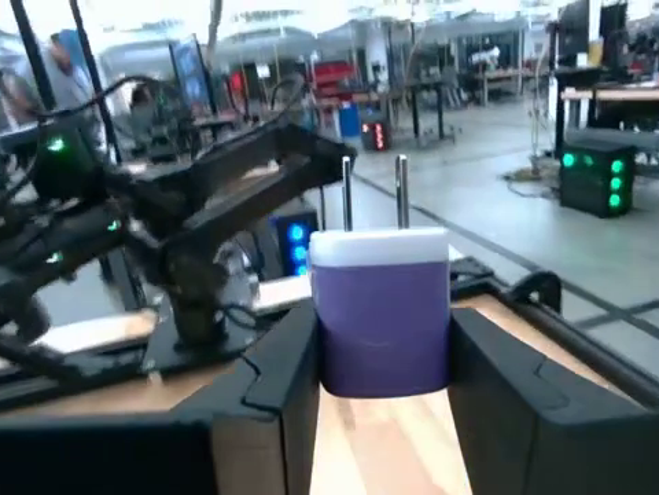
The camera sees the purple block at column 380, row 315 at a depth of 90 mm.
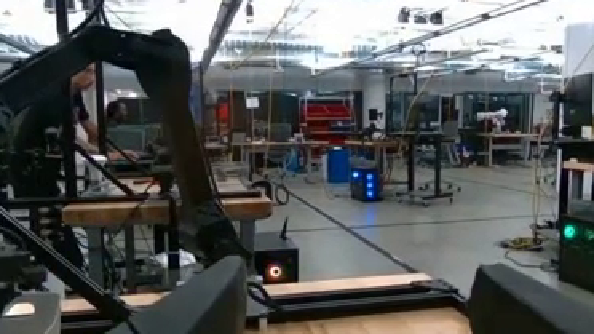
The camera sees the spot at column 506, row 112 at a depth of 5970 mm.
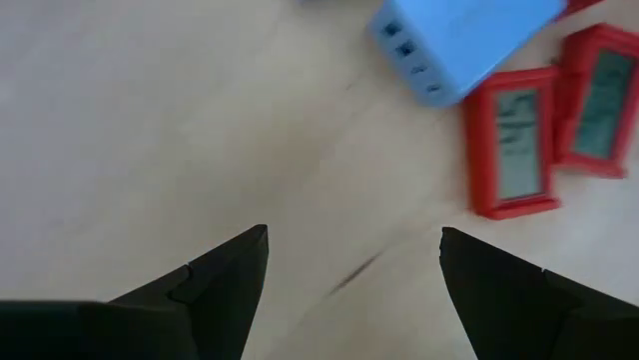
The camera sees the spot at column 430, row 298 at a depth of 156 mm.
